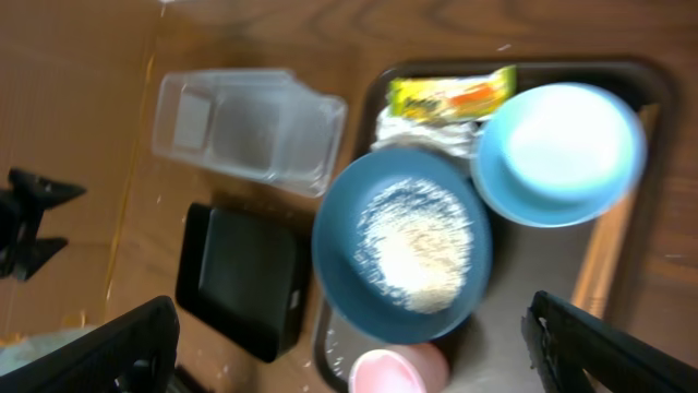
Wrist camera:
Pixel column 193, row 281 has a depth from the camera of 0.639 m.
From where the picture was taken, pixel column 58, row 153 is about 0.763 m away.
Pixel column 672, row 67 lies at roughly 0.289 m from the camera.
